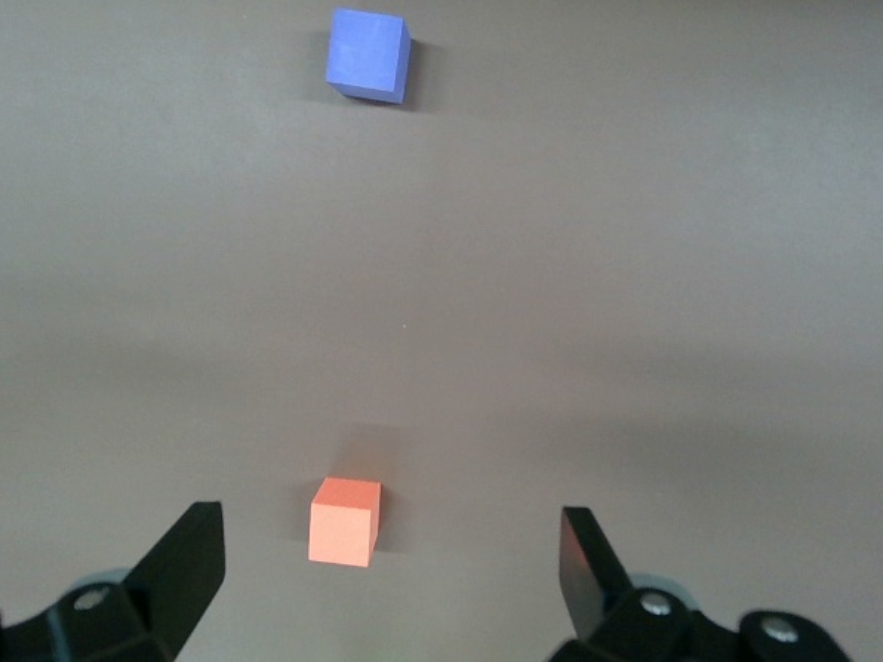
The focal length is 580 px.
<question>Across and up/down, how far is the sky-blue blue block at x=369, y=43 from where the TCP is pointing in inches?</question>
<answer>1.6 left, 9.6 up</answer>
<question>What direction, left or right, puts the gripper in line with the orange block at x=344, y=513?</question>
<answer>left</answer>
